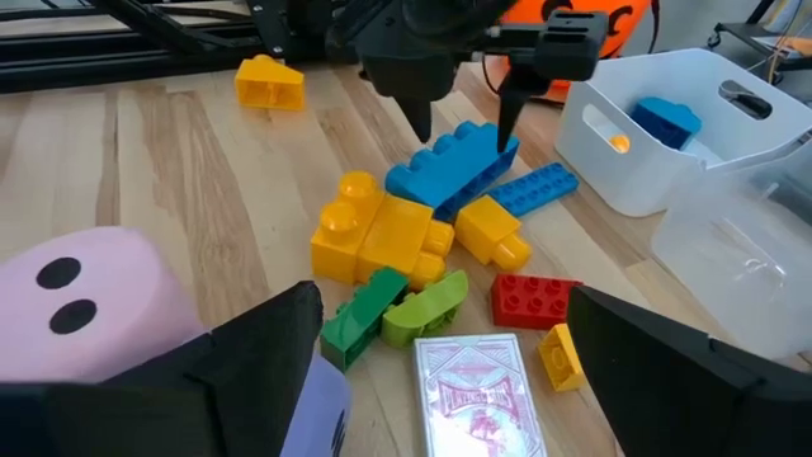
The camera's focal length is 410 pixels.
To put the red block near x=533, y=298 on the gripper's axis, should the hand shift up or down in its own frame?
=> Down.
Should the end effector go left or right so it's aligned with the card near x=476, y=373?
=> Right.
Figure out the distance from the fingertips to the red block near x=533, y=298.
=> ~0.191 meters.
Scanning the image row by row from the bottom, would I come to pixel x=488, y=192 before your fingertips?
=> No.
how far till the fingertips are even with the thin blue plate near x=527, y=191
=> ~0.260 meters.
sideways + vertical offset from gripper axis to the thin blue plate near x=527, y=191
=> 0.096 meters to the right, 0.040 meters down.
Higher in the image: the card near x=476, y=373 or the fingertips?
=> The fingertips.
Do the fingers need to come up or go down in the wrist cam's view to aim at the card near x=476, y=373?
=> Down.
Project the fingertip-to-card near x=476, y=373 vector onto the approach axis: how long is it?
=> ~0.104 meters.
